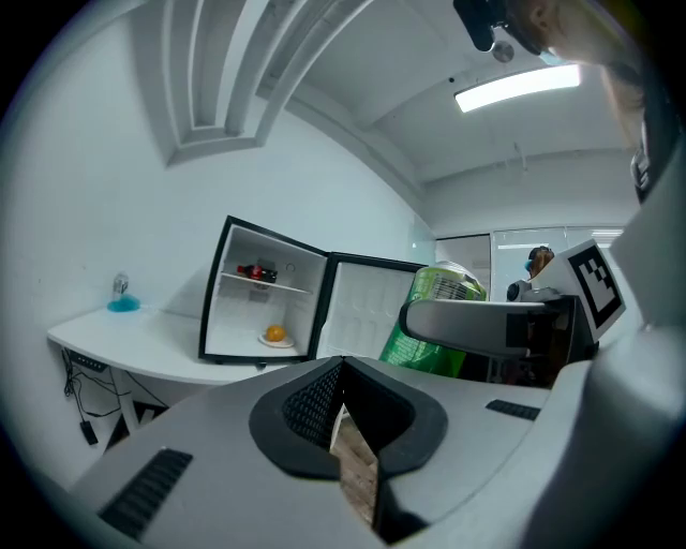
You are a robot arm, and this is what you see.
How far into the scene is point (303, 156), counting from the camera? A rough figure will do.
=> 111cm, roughly.
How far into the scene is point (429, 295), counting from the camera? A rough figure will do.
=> 11cm, roughly.
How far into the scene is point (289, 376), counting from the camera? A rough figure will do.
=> 8cm, roughly.
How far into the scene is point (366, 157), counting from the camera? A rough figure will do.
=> 160cm, roughly.
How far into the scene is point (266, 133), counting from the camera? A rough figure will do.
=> 83cm, roughly.
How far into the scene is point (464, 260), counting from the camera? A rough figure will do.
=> 210cm, roughly.
